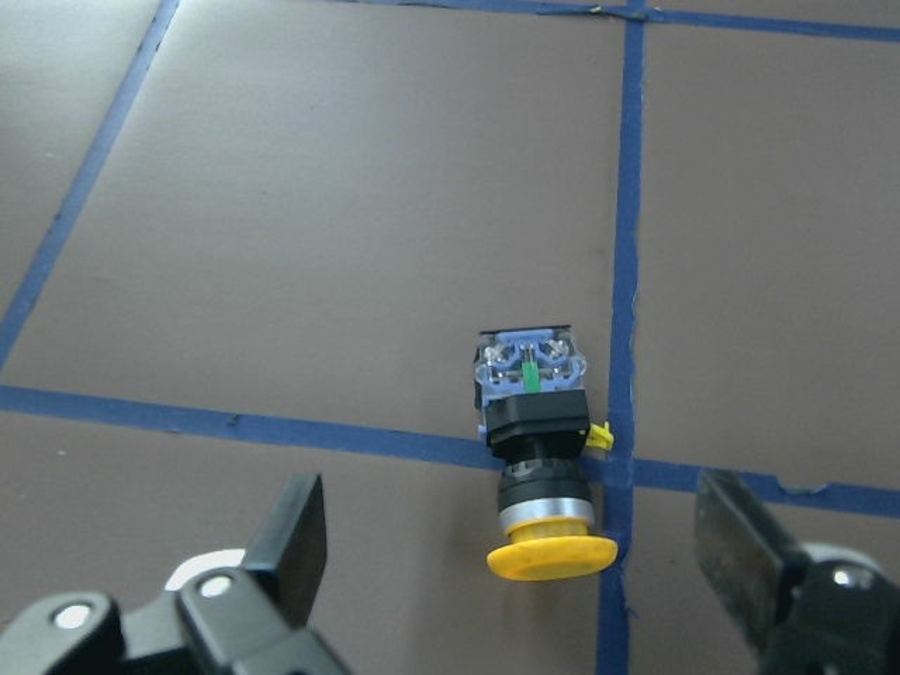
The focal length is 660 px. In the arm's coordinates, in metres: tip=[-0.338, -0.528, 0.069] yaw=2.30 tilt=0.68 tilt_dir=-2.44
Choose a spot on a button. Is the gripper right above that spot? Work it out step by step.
Button: pixel (537, 450)
Spot straight below the gripper: (500, 531)
Offset right in the image ≈ 0.012 m
Offset up in the image ≈ 0.024 m
Image right, in the arm's axes = (cos(yaw), sin(yaw)) = (cos(2.30), sin(2.30)) = (-0.666, 0.746)
Image up, in the arm's axes = (-sin(yaw), cos(yaw)) = (-0.746, -0.666)
Move = offset right × image right + offset up × image up = 0.012 × (-0.666, 0.746) + 0.024 × (-0.746, -0.666) = (-0.026, -0.007) m
Target = tip + move = (-0.338, -0.528) + (-0.026, -0.007) = (-0.364, -0.535) m
Distance to move = √((-0.026)² + (-0.007)²) = 0.027 m
Lined up (within 0.02 m)? 0.027 ≥ 0.02, so no
